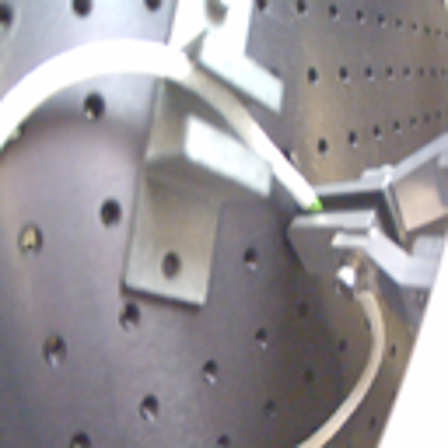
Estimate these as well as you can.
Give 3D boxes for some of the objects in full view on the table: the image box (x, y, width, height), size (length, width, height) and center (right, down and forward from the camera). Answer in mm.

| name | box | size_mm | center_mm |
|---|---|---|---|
| metal bracket | [126, 84, 147, 220] | [46, 28, 28] | [-8, -5, 105] |

